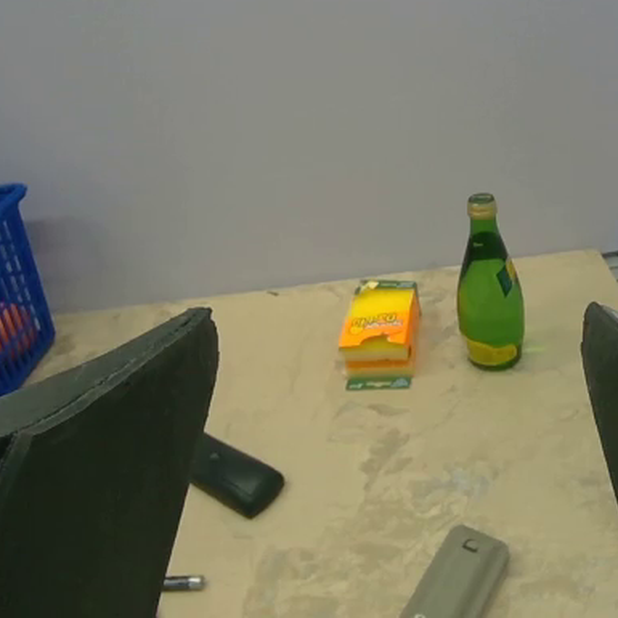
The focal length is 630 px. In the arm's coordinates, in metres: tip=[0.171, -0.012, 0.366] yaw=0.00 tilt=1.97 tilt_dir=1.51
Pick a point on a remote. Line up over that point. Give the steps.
Remote: pixel (463, 577)
Going straight down, the gripper lands: below the image
Gap right in the image ≈ -0.005 m
Gap up in the image ≈ 0.162 m
Image right, in the arm's axes = (cos(yaw), sin(yaw)) = (cos(0.00), sin(0.00)) = (1.000, 0.000)
Image up, in the arm's axes = (-sin(yaw), cos(yaw)) = (0.000, 1.000)
Move = gap right × image right + gap up × image up = -0.005 × (1.000, 0.000) + 0.162 × (0.000, 1.000) = (-0.005, 0.162) m
Target = tip + move = (0.171, -0.012) + (-0.005, 0.162) = (0.166, 0.150) m
Length of the move = √((-0.005)² + 0.162²) = 0.162 m
Already lined up (within 0.02 m)? 0.162 ≥ 0.02, so no
